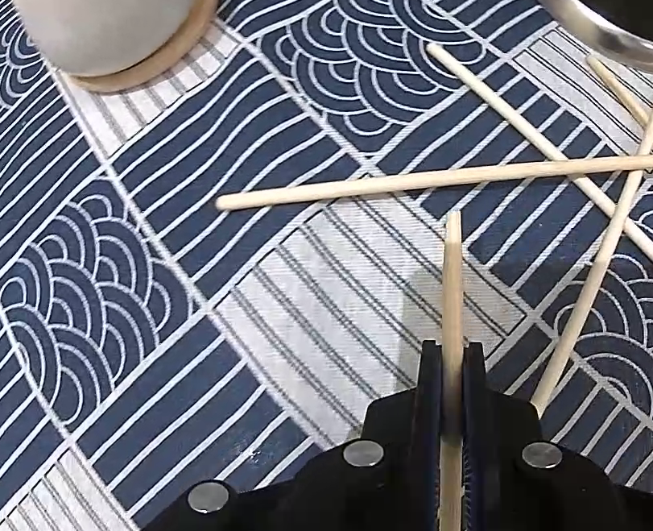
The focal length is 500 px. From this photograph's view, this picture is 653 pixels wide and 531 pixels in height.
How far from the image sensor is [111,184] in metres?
0.18

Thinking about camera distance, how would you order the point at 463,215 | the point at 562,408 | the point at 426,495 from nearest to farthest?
1. the point at 426,495
2. the point at 562,408
3. the point at 463,215

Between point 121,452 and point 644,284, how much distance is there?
0.613ft

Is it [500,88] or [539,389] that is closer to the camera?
[539,389]

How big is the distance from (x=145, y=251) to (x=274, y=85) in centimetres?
7.8

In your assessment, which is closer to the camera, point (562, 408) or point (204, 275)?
point (562, 408)

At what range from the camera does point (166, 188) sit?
0.17m

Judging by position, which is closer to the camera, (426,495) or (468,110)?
(426,495)

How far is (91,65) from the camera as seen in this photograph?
0.17 meters

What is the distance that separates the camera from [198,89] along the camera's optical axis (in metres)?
0.19

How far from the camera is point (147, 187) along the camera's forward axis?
17.5 centimetres

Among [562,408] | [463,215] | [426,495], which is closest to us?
[426,495]

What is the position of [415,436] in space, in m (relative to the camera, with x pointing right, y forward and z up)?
(0.015, 0.086, -0.031)

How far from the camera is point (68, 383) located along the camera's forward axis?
0.16 meters

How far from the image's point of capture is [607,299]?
0.474 feet

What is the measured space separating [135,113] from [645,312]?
0.21 meters

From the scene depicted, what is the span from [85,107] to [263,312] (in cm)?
12.4

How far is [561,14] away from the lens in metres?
0.18

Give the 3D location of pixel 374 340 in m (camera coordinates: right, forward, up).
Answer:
(0.014, 0.151, -0.023)

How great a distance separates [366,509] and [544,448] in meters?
0.03

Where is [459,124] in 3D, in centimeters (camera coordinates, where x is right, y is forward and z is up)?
(4.7, 16.8, 5.1)

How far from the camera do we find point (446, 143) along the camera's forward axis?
0.17 metres

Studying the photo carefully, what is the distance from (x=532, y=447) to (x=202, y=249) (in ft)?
0.41
